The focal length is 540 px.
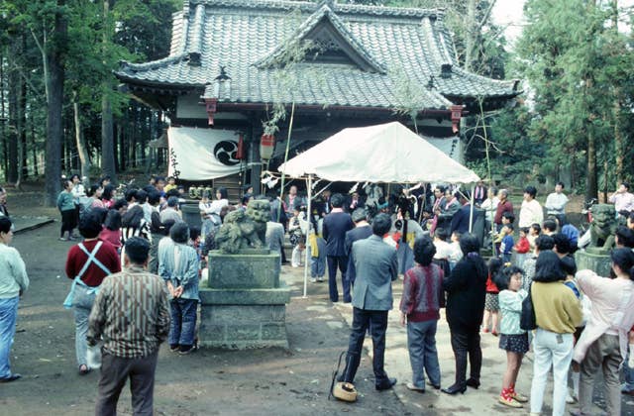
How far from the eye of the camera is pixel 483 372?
20.4 ft

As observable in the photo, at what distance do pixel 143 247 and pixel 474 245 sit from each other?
3139mm

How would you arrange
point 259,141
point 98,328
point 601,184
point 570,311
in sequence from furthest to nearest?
point 601,184
point 259,141
point 570,311
point 98,328

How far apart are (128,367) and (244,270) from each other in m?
2.88

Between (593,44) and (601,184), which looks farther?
(601,184)

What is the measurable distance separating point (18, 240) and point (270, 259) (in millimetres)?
9655

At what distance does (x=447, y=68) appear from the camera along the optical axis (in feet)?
53.7

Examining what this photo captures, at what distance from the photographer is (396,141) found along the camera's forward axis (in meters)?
9.03

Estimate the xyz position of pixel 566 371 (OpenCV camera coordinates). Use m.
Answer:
(2.19, 1.44, 4.76)

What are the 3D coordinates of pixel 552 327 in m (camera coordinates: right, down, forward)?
(2.03, 1.03, 4.68)

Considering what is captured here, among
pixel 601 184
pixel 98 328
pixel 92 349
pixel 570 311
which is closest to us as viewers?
pixel 98 328

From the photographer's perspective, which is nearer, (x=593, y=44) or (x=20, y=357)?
(x=20, y=357)

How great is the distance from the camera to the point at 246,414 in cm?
498

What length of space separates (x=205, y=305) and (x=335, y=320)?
217 centimetres

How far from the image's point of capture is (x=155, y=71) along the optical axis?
47.1 feet

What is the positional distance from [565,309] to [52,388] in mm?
4889

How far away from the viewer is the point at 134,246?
4055 millimetres

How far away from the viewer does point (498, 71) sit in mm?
30797

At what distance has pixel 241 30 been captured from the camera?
57.6 feet

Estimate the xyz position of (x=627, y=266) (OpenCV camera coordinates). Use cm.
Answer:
(273, 52, 478)

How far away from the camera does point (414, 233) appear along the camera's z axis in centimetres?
1030

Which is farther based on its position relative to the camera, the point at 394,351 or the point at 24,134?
the point at 24,134

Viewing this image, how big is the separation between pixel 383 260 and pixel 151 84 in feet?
33.8
